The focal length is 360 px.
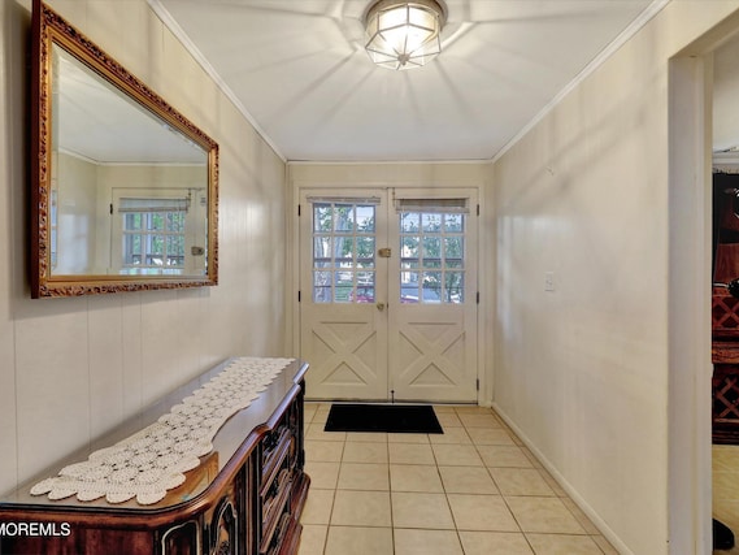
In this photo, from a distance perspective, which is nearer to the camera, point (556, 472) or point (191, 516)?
point (191, 516)

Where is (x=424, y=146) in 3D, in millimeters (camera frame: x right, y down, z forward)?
(457, -1121, 3081)

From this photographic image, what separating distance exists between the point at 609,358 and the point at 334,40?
1989 millimetres

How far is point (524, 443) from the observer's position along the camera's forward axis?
277cm

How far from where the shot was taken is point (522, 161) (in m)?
2.82

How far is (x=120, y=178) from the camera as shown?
115 centimetres

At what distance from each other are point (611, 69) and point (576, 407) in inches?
69.2

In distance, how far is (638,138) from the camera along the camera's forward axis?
1595 millimetres

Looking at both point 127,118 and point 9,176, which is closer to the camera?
point 9,176

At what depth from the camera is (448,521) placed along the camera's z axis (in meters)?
1.89

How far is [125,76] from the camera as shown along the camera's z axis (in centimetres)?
115

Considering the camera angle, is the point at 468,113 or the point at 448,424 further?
the point at 448,424

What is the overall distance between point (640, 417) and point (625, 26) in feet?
5.56

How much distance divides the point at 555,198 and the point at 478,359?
1.79 metres

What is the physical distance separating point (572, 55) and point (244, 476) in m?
2.31

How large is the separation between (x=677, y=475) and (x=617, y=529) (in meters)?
0.50

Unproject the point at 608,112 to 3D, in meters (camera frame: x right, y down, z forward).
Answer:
(1.15, -0.80, 1.79)

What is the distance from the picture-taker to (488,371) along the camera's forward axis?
354 cm

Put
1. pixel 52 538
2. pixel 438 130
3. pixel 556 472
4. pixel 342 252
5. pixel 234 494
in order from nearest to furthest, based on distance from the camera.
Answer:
pixel 52 538 → pixel 234 494 → pixel 556 472 → pixel 438 130 → pixel 342 252

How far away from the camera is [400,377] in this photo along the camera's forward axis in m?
3.53

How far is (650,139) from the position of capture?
5.01 feet

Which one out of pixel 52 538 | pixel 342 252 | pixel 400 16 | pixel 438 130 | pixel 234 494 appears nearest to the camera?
pixel 52 538

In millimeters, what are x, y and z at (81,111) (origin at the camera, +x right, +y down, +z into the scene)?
(-818, -471, 983)
